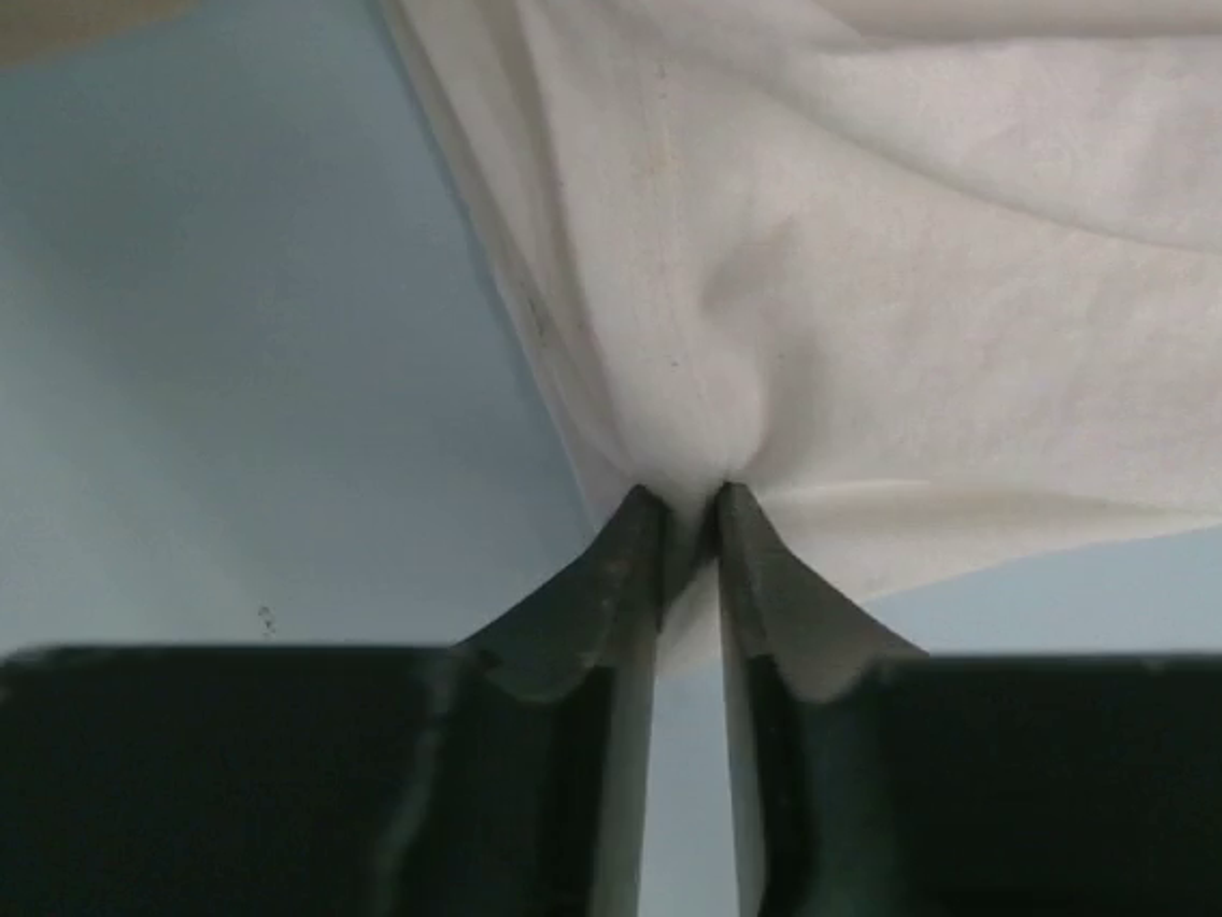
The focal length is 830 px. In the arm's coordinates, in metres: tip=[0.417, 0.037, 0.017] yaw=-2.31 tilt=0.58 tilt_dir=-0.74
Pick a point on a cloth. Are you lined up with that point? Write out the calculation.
Cloth: pixel (939, 216)
Where the gripper would land: (680, 475)
Error right in the image ≈ 0.050 m
Error up in the image ≈ 0.046 m
Image right, in the arm's axes = (cos(yaw), sin(yaw)) = (cos(-2.31), sin(-2.31)) = (-0.674, -0.739)
Image up, in the arm's axes = (-sin(yaw), cos(yaw)) = (0.739, -0.674)
Move = error right * image right + error up * image up = 0.050 * (-0.674, -0.739) + 0.046 * (0.739, -0.674) = (0.000, -0.068) m
Goal = tip + move = (0.417, 0.037) + (0.000, -0.068) = (0.417, -0.031) m
Length of the move = sqrt(0.000^2 + (-0.068)^2) = 0.068 m
Lined up (within 0.02 m)? 0.068 >= 0.02, so no
